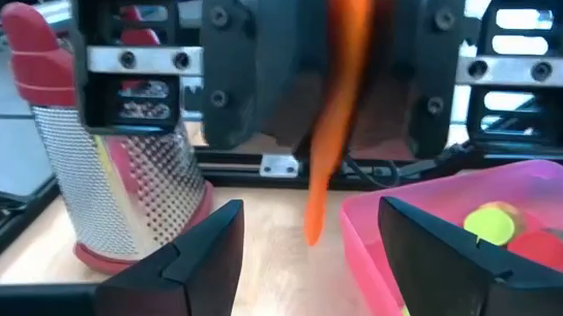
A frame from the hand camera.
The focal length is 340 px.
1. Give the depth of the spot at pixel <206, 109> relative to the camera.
Measured from the camera, the spot at pixel <206, 109> is 10.5cm away.
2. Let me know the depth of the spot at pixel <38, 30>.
The estimated depth of the spot at pixel <38, 30> from the camera is 21.6cm.
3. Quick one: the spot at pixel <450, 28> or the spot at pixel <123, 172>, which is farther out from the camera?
For the spot at pixel <123, 172> versus the spot at pixel <450, 28>, the deeper object is the spot at pixel <123, 172>.
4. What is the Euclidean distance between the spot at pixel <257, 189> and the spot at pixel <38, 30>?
In the real scene, the spot at pixel <257, 189> and the spot at pixel <38, 30> are separated by 28.8cm, point to point.
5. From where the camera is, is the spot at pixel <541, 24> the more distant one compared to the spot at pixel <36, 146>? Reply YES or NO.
NO.
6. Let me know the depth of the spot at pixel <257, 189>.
From the lens, the spot at pixel <257, 189> is about 44.1cm away.
